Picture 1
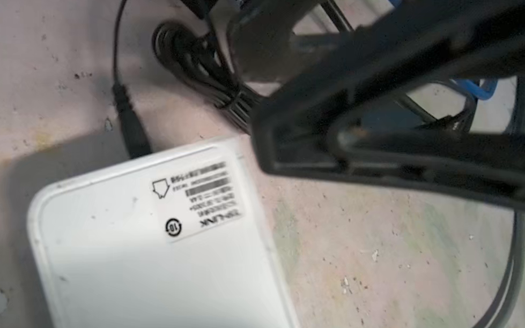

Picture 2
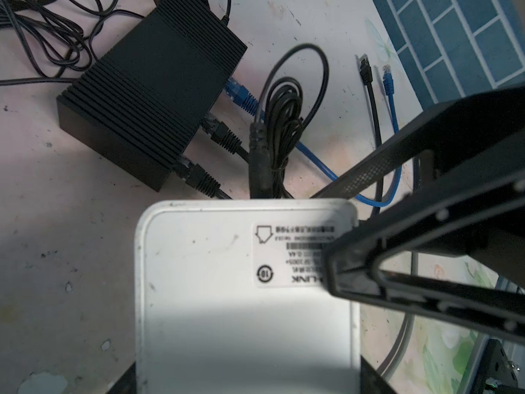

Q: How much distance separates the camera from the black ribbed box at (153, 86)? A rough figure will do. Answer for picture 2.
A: 16 cm
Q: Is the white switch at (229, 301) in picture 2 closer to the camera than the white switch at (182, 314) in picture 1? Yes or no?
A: Yes
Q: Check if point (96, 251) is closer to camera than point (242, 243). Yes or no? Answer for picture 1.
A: Yes
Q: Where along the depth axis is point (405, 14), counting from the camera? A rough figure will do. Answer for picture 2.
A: 56 cm
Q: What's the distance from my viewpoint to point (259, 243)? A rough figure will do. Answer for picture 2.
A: 7 cm
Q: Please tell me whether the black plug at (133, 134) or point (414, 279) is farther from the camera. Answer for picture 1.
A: Point (414, 279)
